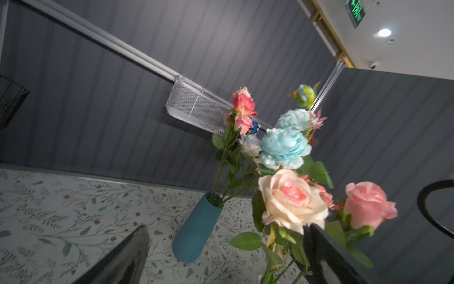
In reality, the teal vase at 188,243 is 9 centimetres wide.
